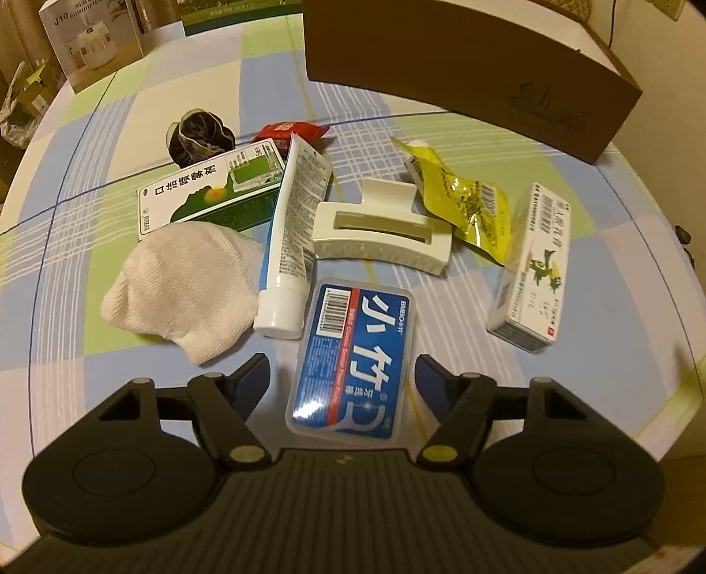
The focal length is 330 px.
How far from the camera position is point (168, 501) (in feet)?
0.136

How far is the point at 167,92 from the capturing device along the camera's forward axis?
0.314 m

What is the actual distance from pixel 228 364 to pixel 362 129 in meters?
0.228

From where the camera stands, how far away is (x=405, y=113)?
293mm

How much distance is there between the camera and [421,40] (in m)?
0.236

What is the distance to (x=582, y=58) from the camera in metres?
0.182

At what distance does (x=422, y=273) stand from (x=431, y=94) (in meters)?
0.203

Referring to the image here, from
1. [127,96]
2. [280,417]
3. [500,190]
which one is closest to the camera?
[280,417]

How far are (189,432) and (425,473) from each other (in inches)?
6.46

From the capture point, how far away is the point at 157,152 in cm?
26.7

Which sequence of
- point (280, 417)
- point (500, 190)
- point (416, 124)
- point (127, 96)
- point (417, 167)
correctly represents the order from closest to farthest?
1. point (280, 417)
2. point (417, 167)
3. point (500, 190)
4. point (416, 124)
5. point (127, 96)

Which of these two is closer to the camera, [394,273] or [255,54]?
[394,273]

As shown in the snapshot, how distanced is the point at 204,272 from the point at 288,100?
8.68 inches

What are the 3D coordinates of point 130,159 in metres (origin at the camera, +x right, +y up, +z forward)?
(-0.217, 0.122, 0.264)

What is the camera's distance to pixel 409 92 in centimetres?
29.6

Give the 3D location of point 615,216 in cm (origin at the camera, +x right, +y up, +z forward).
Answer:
(27.8, 6.6, 24.8)

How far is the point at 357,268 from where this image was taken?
0.711ft

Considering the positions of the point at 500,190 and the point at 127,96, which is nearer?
the point at 500,190

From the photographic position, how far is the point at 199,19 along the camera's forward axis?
14.51 inches

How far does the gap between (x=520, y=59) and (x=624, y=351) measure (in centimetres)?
26.6

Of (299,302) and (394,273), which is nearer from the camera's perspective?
(299,302)

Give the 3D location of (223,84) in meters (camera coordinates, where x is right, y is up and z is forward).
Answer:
(-0.141, 0.228, 0.314)

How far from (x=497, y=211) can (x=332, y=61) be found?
0.729ft
